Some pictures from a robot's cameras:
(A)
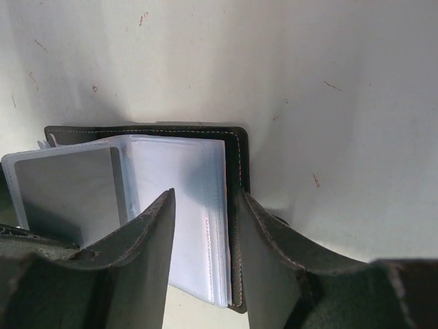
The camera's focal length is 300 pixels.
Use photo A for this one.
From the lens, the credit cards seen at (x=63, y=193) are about 6 inches away.
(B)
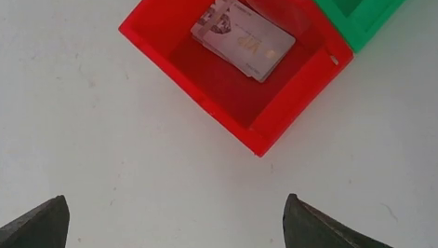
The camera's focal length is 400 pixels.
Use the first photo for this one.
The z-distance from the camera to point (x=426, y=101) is 4 inches.
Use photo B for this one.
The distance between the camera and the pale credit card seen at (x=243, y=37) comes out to 17 inches.
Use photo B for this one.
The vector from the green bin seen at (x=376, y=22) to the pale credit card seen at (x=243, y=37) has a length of 5 inches.
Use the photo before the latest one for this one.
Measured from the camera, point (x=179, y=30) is 6 inches away.
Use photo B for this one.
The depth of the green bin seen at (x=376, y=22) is 14 inches.
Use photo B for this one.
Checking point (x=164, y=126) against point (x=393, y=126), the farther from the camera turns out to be point (x=164, y=126).
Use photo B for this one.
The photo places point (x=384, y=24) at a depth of 15 inches.
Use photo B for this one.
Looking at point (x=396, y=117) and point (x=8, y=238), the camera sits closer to point (x=8, y=238).
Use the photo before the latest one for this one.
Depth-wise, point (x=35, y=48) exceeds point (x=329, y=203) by 3 inches.
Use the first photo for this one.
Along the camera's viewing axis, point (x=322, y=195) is 5 inches out.
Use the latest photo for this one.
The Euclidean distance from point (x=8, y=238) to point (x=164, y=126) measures 14 inches.
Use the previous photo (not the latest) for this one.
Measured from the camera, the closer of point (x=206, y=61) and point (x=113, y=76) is point (x=206, y=61).
